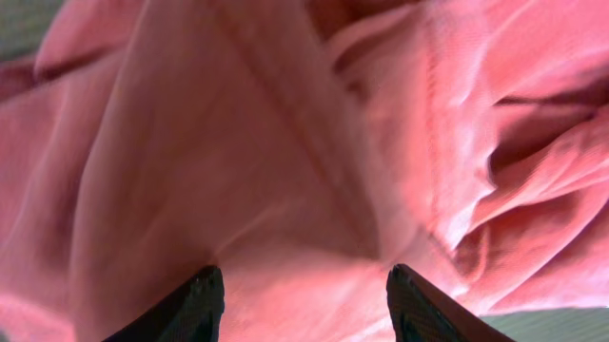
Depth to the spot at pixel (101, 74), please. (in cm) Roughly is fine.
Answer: Around 11 cm.
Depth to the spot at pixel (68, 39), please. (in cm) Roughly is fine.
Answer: Around 10 cm.
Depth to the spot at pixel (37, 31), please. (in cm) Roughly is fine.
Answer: Around 12 cm.
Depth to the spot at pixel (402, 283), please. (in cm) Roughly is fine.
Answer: Around 8 cm.
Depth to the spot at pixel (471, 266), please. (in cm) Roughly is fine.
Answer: Around 13 cm.
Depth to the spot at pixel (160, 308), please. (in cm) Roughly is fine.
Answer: Around 7 cm.
